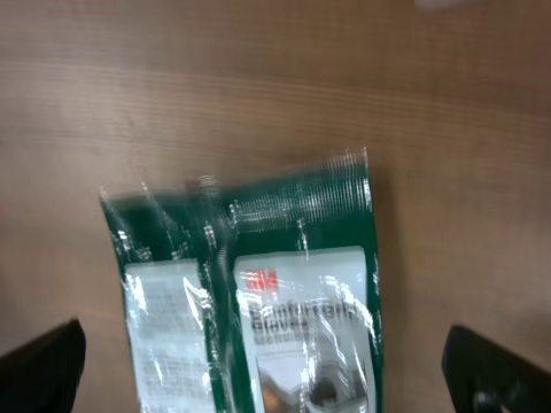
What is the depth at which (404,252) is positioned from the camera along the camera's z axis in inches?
7.55

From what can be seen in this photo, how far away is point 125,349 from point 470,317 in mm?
187

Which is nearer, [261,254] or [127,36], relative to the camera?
[261,254]

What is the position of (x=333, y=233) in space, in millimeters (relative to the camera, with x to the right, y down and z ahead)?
(26, 12, 172)

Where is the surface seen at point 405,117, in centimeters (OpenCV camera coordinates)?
(6.6, -4.5, 18.9)

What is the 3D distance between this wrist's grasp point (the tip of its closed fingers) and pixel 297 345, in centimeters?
8.6

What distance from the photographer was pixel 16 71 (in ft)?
0.70

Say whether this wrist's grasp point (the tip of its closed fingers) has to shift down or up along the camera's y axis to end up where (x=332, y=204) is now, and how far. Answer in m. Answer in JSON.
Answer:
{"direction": "up", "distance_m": 0.035}

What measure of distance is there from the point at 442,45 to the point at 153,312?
20.3 centimetres

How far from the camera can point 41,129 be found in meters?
0.21

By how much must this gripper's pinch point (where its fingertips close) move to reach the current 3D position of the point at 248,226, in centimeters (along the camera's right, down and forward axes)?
(-1.0, -2.5, 8.5)

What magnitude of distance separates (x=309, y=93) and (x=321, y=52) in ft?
0.07

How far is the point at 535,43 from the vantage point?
7.11 inches

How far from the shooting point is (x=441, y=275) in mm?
190

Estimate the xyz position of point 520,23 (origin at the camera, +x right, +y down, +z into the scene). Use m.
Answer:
(0.118, -0.088, 0.181)

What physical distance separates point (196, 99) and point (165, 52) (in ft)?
0.10

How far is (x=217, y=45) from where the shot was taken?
198 mm

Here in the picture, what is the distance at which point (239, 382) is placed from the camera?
18.1cm

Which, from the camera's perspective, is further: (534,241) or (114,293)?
(114,293)

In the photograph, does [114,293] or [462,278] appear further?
[114,293]

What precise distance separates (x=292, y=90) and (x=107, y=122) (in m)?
0.11

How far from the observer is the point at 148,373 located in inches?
7.80

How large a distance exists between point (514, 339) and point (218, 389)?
149 millimetres

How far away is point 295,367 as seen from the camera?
0.574 feet

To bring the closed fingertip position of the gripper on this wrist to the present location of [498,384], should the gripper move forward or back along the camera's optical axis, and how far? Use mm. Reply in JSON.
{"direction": "back", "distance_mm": 21}
